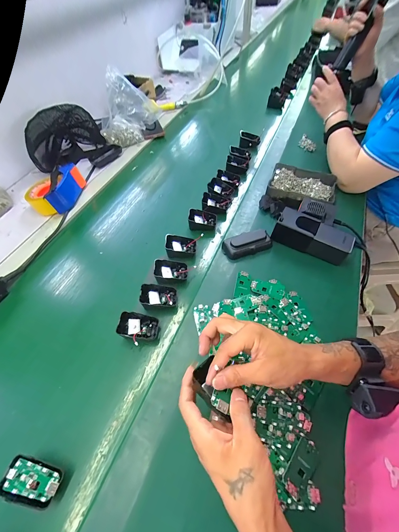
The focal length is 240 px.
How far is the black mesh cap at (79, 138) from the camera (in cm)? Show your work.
Edge pixels: (26, 147), (121, 147)
Real span: about 30.0 cm
Apparent span = 121 - 26 = 95 px
Distance from the camera = focal length * real span / apparent span = 240 * 30.0 / 95 = 75.8 cm
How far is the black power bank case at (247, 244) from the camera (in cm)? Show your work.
Edge pixels: (223, 252), (269, 236)
Real span: about 10.8 cm
Apparent span = sqrt((269 - 223)^2 + (252 - 236)^2) = 49 px
Distance from the camera = focal length * real span / apparent span = 240 * 10.8 / 49 = 52.9 cm
